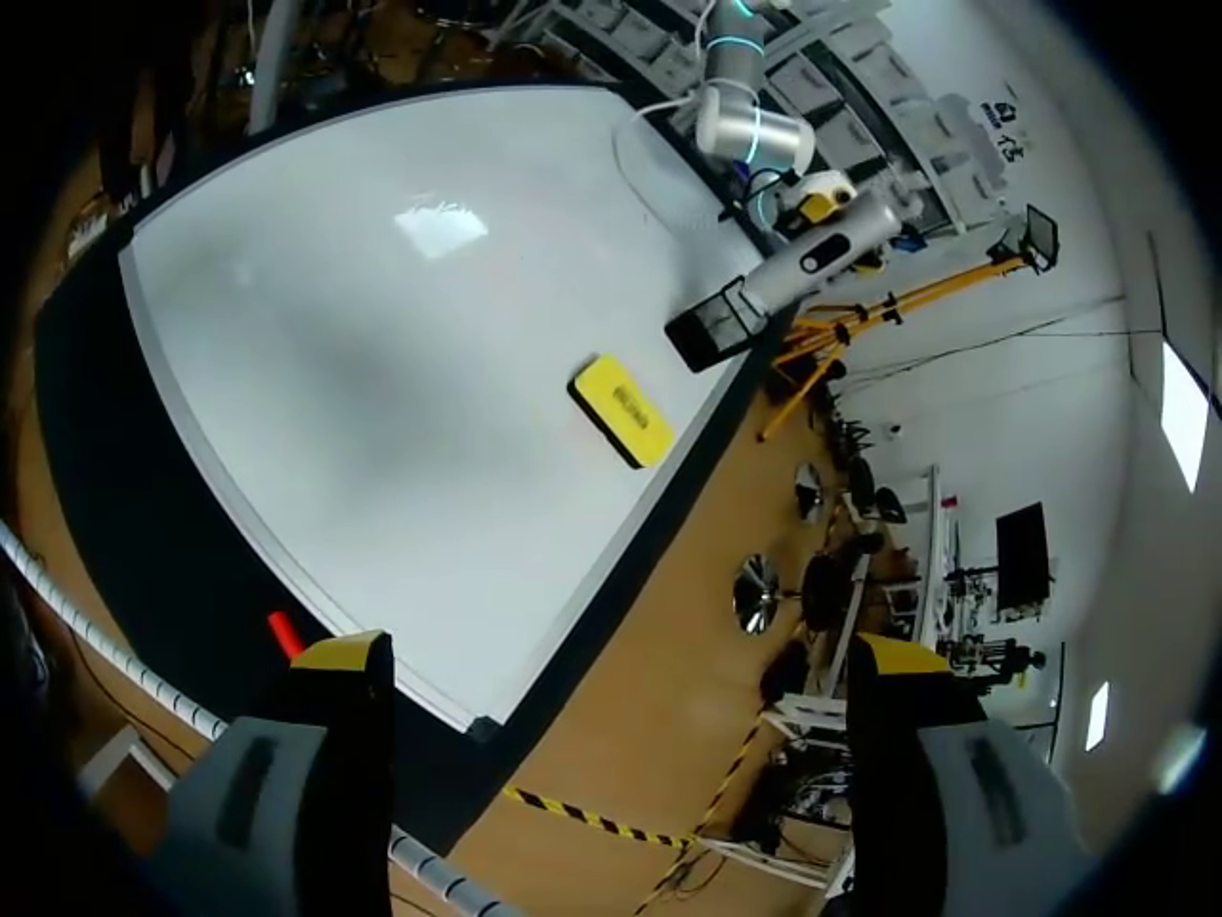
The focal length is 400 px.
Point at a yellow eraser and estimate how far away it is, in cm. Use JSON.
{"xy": [604, 390], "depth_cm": 36.1}
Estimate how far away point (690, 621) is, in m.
1.453
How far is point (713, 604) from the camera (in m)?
1.550
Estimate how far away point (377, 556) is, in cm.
23.9
